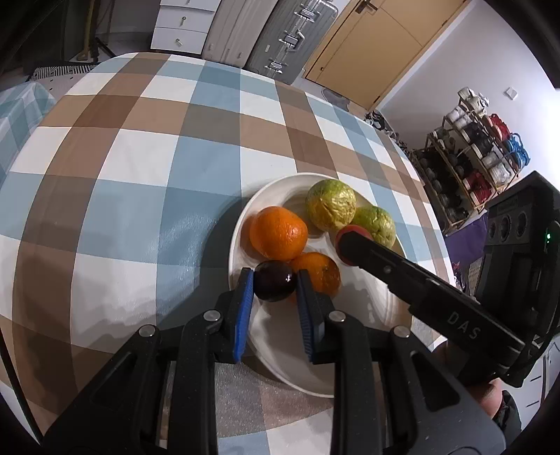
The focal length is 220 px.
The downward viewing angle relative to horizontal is 52°.
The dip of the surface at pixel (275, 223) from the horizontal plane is 22°.
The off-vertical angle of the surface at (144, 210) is 90°.
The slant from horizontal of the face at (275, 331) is 10°.
